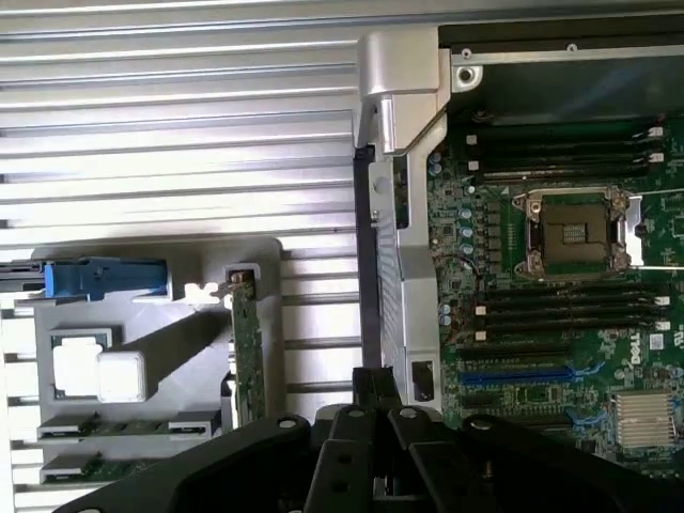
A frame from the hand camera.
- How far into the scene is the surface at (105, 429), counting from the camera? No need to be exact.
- Roughly 36 centimeters
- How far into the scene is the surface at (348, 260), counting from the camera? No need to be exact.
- Roughly 37 centimeters
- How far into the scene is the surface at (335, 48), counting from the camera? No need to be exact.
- Roughly 36 centimeters
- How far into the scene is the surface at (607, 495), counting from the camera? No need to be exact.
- Roughly 8 centimeters
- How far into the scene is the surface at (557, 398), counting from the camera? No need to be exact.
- Roughly 35 centimeters
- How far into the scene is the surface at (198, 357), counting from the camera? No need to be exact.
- Roughly 36 centimeters
